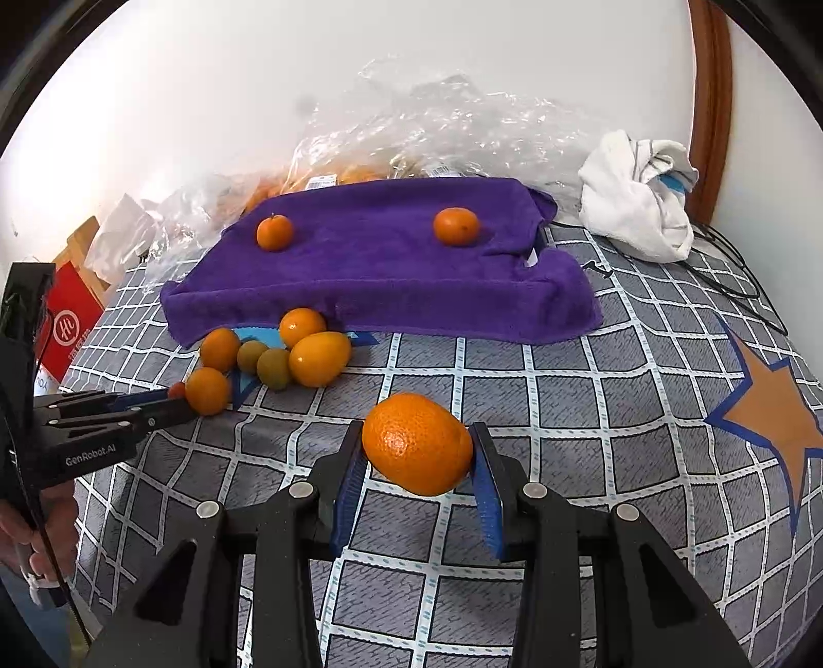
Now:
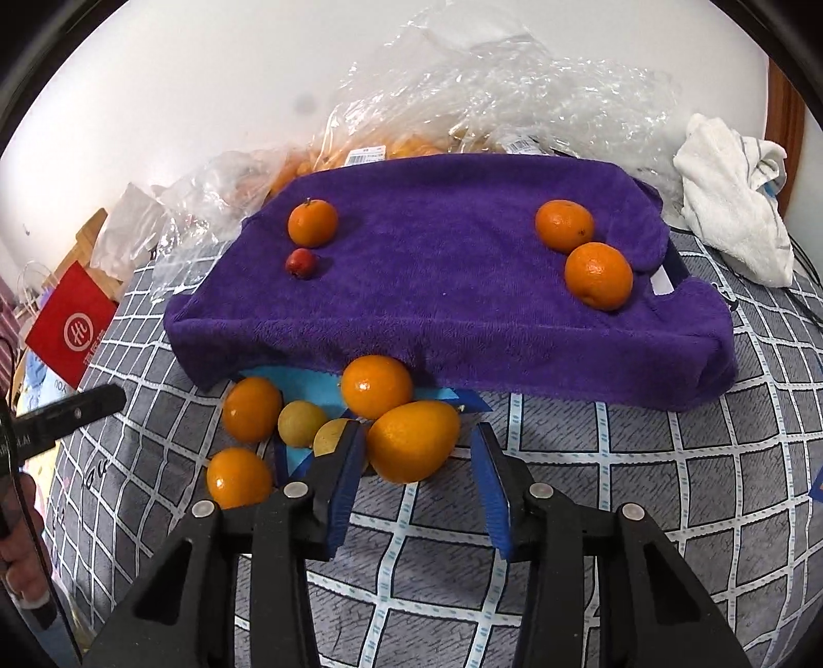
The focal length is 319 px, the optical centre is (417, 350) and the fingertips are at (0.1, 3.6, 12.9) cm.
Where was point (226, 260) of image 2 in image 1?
[208, 257]
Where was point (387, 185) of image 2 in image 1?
[333, 205]
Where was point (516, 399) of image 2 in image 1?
[397, 336]
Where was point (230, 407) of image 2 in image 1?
[204, 347]
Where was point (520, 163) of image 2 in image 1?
[436, 184]
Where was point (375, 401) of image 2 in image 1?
[299, 336]
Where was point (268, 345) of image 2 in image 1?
[237, 307]
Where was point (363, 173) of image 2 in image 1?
[316, 196]
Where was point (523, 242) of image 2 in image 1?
[427, 241]
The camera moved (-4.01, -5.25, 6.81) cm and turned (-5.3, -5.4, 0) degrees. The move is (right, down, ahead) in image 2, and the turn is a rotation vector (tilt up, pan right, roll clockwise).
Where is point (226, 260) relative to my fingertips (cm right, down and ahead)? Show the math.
Match in image 1: (208, 257)
Lens distortion: too large to triangulate
Estimated depth ≈ 21.6 cm
Right of the camera ≈ -15.4 cm
Down from the camera ≈ -7.2 cm
From the fingertips = (right, down, depth) − fingertips = (-15.4, -7.2, 21.6) − (0.1, 3.6, 12.9) = (-15.5, -10.8, 8.7) cm
If I closed now, would that point be between the fingertips? no
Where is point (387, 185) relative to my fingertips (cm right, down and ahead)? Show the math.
Match in image 1: (333, 205)
Lens distortion: too large to triangulate
Estimated depth ≈ 27.3 cm
Right of the camera ≈ -2.9 cm
Down from the camera ≈ -15.7 cm
From the fingertips = (right, down, depth) − fingertips = (-2.9, -15.7, 27.3) − (0.1, 3.6, 12.9) = (-3.0, -19.3, 14.4) cm
If I closed now, would that point be between the fingertips? no
